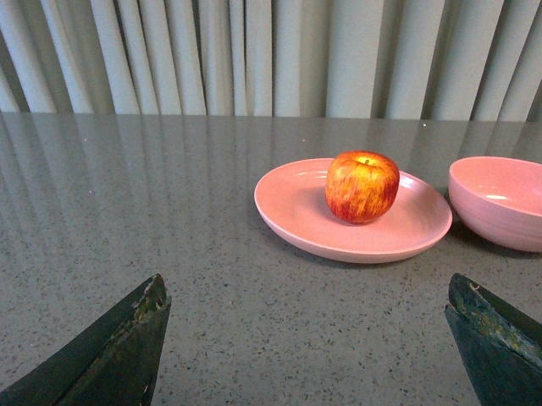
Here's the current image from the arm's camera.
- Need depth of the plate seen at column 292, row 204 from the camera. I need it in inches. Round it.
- 15 inches
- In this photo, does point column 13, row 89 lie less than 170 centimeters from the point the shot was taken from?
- yep
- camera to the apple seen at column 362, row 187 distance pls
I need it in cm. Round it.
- 30 centimeters
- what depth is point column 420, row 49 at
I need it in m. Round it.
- 0.64 meters
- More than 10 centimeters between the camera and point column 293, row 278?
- yep
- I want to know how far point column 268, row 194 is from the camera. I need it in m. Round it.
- 0.36 meters
